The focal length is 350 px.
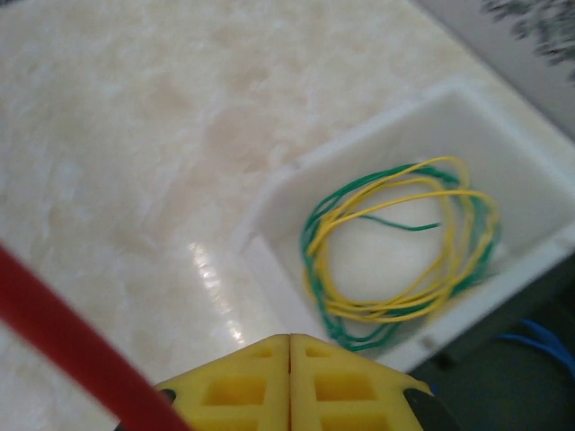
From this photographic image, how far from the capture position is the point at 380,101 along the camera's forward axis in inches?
12.32

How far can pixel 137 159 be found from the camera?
0.990ft

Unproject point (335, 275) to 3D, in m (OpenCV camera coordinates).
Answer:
(0.034, 0.039, 0.249)

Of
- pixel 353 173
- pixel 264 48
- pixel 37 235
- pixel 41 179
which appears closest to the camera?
pixel 353 173

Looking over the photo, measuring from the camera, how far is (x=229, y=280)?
0.842 ft

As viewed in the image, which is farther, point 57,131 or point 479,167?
point 57,131

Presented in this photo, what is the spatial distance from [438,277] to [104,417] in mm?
239

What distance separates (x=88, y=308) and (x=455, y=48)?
388mm

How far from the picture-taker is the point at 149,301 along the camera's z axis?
0.832 feet

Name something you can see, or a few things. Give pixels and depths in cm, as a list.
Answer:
- yellow-green coil (394, 305): 22.3 cm
- white tray (530, 180): 20.3 cm

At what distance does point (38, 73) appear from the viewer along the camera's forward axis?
1.139ft

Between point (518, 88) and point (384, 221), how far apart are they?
0.604 ft

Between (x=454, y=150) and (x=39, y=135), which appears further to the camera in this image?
(x=39, y=135)

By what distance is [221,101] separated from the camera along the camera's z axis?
1.054ft

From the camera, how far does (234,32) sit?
35.5 cm

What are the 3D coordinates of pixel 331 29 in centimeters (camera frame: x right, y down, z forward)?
(4.4, -19.0, 35.0)

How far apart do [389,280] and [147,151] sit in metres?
0.225

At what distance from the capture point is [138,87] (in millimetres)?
333
